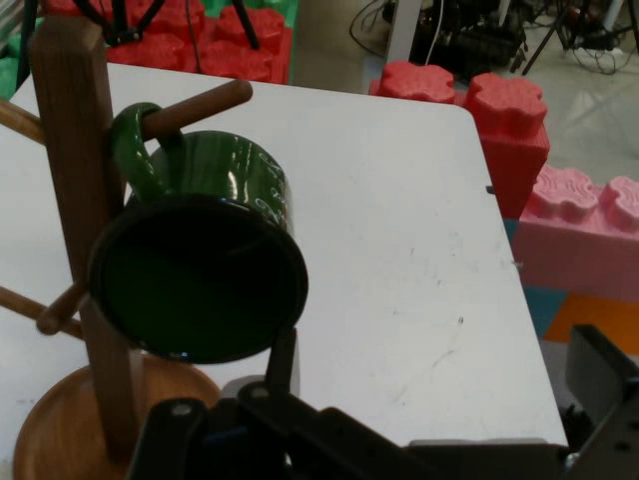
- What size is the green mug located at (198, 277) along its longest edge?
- 4.2 in
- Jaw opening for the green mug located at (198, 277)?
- 2.9 in
